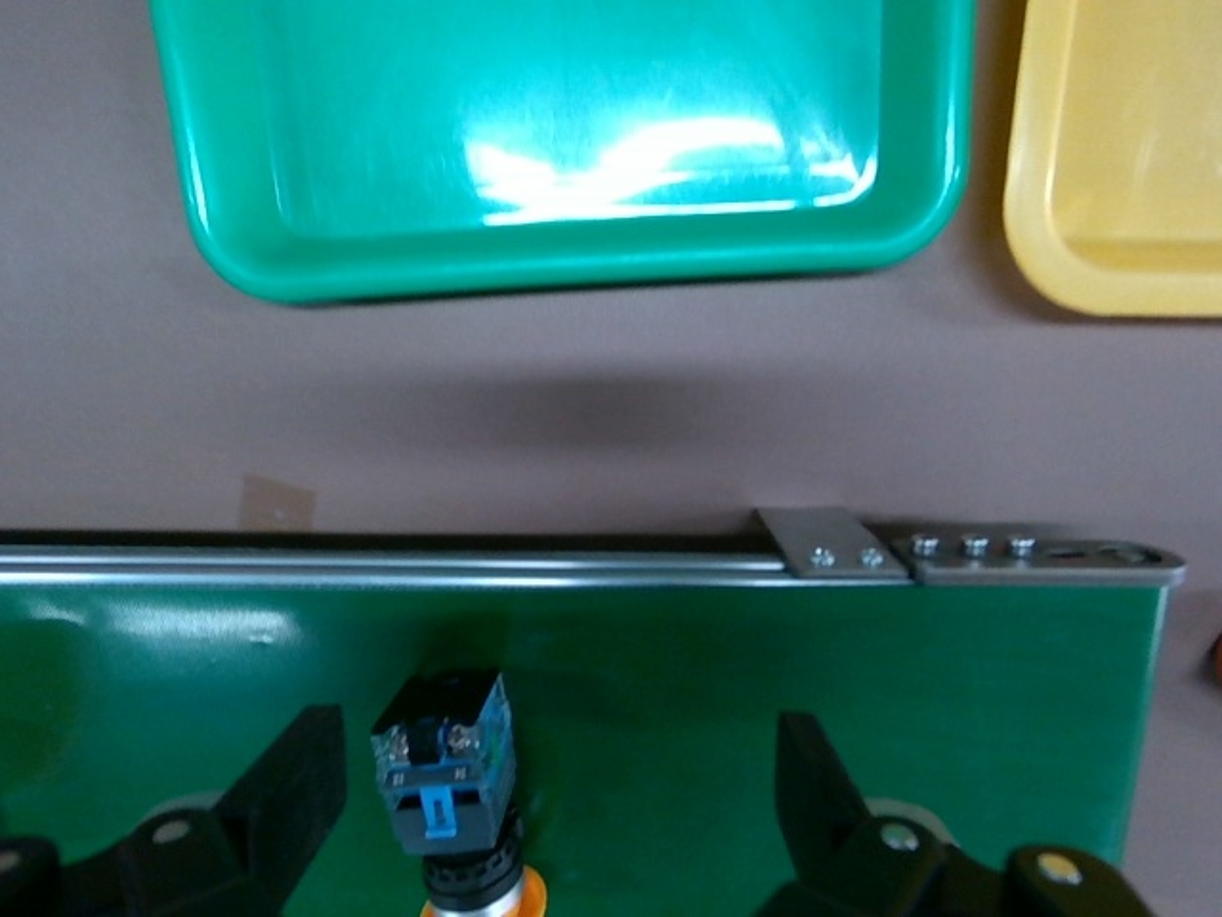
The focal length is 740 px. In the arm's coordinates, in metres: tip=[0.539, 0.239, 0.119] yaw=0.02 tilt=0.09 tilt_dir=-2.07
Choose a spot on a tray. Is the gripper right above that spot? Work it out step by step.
Tray: at (392, 148)
Spot straight below the gripper: (586, 625)
Offset right in the picture ≈ -0.069 m
Offset up in the picture ≈ 0.149 m
Picture right, in the arm's axes = (cos(yaw), sin(yaw)) = (cos(0.02), sin(0.02)) = (1.000, 0.020)
Picture up, in the arm's axes = (-sin(yaw), cos(yaw)) = (-0.020, 1.000)
Move = offset right · picture right + offset up · picture up = -0.069 · (1.000, 0.020) + 0.149 · (-0.020, 1.000) = (-0.072, 0.148) m
Goal = tip + move = (0.539, 0.239) + (-0.072, 0.148) = (0.467, 0.387) m
Length of the move = √((-0.072)² + 0.148²) = 0.165 m
Lined up (within 0.02 m)? 0.165 ≥ 0.02, so no
